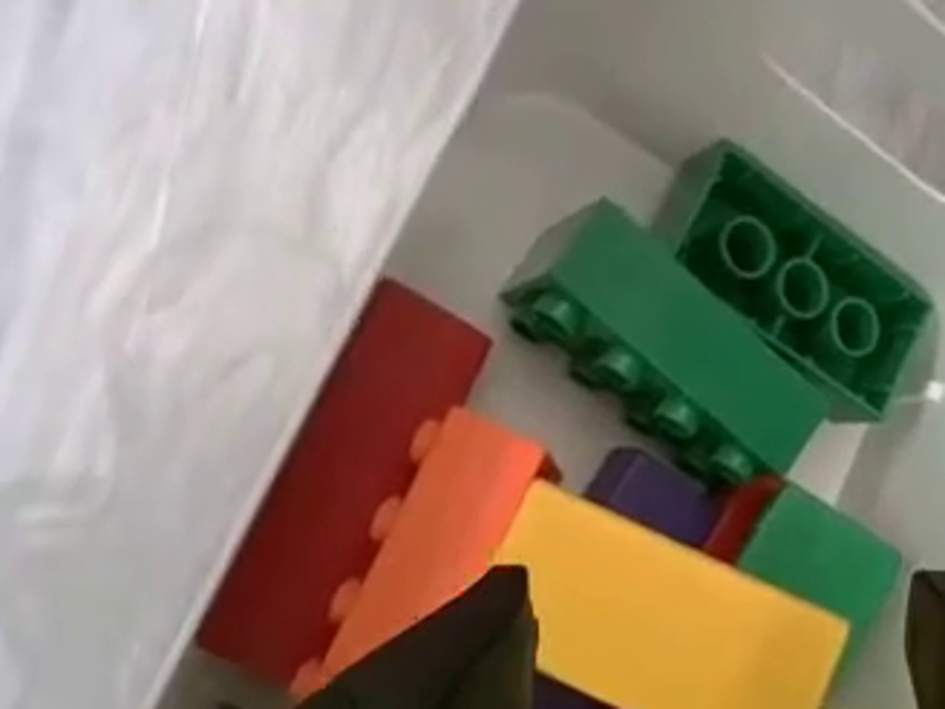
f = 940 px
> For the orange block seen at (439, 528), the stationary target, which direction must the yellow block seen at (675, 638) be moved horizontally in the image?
left
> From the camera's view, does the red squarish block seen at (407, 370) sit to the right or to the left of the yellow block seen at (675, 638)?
left
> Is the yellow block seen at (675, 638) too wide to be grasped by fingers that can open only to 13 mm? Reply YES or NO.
YES
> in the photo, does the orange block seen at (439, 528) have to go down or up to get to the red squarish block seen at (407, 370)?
up
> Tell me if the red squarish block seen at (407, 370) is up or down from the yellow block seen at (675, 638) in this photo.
up
